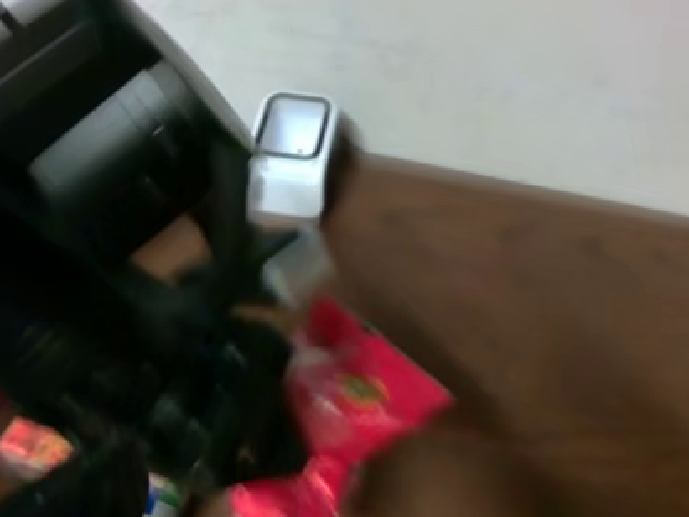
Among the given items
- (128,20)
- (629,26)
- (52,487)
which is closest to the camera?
(52,487)

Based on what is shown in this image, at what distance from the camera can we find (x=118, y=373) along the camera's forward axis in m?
0.20

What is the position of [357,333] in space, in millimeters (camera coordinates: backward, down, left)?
(-322, 44, -9)

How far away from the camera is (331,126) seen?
585 millimetres

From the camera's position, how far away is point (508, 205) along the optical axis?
61.1 centimetres

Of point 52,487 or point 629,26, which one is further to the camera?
point 629,26

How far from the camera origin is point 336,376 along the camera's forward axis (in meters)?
0.31

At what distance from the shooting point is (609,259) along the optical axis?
0.55 metres

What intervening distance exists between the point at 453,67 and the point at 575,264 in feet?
0.79

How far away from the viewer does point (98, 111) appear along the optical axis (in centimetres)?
15.5

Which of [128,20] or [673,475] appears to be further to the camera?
[673,475]

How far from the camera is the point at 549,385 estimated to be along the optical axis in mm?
453

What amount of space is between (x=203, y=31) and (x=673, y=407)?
24.32 inches

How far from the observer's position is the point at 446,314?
509 millimetres

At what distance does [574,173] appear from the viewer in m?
0.59

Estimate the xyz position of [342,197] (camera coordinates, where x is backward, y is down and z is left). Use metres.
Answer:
(-0.629, -0.070, 0.000)

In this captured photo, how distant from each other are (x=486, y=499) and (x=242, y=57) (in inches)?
20.84

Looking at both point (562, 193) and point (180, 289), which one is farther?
point (562, 193)

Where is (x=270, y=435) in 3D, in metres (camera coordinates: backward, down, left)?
(-0.272, 0.087, 0.035)

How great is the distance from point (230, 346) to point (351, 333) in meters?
0.11

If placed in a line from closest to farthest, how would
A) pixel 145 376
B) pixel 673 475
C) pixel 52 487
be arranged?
pixel 52 487 < pixel 145 376 < pixel 673 475

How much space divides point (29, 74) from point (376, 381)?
21.8 cm

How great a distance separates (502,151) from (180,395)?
19.40 inches
